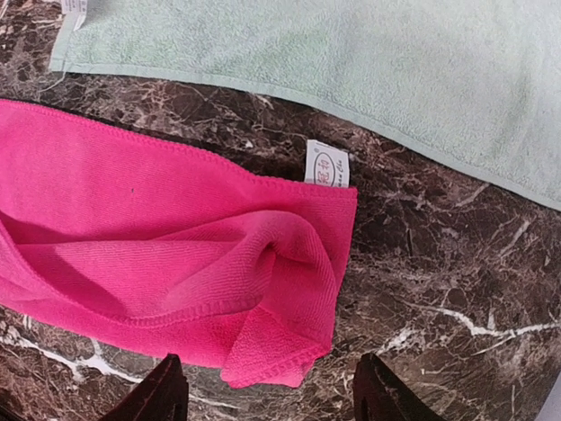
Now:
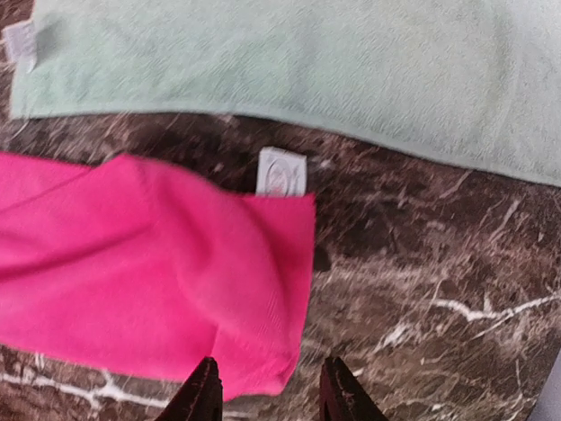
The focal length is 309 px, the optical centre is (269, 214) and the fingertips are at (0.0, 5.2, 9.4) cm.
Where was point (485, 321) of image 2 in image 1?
[488, 338]
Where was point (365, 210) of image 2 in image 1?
[385, 206]
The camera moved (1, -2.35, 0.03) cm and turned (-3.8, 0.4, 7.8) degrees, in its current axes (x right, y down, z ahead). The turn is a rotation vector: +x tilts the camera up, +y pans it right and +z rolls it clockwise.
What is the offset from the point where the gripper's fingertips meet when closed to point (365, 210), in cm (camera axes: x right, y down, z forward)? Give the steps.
Match in image 1: (385, 206)
Lens distortion: small
Corrected for the turn = (385, 206) rotated by (3.8, -0.4, -7.8) degrees = (380, 170)
Shift in y = 170 - 210 = -40 px
Pixels from centre = 170 - 214 = -44 px
Depth = (focal length × move down - pixels from centre × move ahead) / shift = (309 × (-2.35) - (-44) × 0.03) / (-40) = (-726.15 - (-1.32)) / (-40) = -724.83 / (-40) = 18.1 cm
Right of the camera ≈ 5.8 cm
Down from the camera ≈ -0.3 cm
From the fingertips = (right, down, depth) - fingertips = (5.8, -0.3, 18.1) - (0.0, 5.2, 9.4) = (5.8, -5.5, 8.7) cm
Would the fingertips close on that exact spot? no
